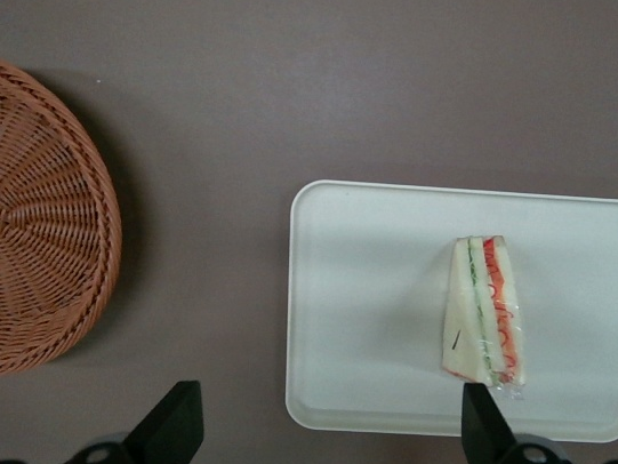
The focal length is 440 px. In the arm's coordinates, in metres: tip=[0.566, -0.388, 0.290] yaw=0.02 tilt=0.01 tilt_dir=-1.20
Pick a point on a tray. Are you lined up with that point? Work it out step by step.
Tray: at (369, 242)
Where the gripper would land: (354, 249)
Error right in the image ≈ 0.015 m
Error up in the image ≈ 0.007 m
Image right, in the arm's axes = (cos(yaw), sin(yaw)) = (cos(0.02), sin(0.02)) = (1.000, 0.020)
Image up, in the arm's axes = (-sin(yaw), cos(yaw)) = (-0.020, 1.000)
Move = error right * image right + error up * image up = 0.015 * (1.000, 0.020) + 0.007 * (-0.020, 1.000) = (0.015, 0.007) m
Target = tip + move = (0.566, -0.388) + (0.015, 0.007) = (0.581, -0.381) m
Length of the move = sqrt(0.015^2 + 0.007^2) = 0.017 m
Lined up (within 0.02 m)? 0.017 < 0.02, so yes
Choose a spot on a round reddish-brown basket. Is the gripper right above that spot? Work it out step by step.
Round reddish-brown basket: at (59, 210)
Where the gripper would land: (354, 249)
Error right in the image ≈ -0.281 m
Error up in the image ≈ 0.044 m
Image right, in the arm's axes = (cos(yaw), sin(yaw)) = (cos(0.02), sin(0.02)) = (1.000, 0.020)
Image up, in the arm's axes = (-sin(yaw), cos(yaw)) = (-0.020, 1.000)
Move = error right * image right + error up * image up = -0.281 * (1.000, 0.020) + 0.044 * (-0.020, 1.000) = (-0.282, 0.038) m
Target = tip + move = (0.566, -0.388) + (-0.282, 0.038) = (0.284, -0.350) m
Length of the move = sqrt((-0.282)^2 + 0.038^2) = 0.285 m
Lined up (within 0.02 m)? 0.285 >= 0.02, so no
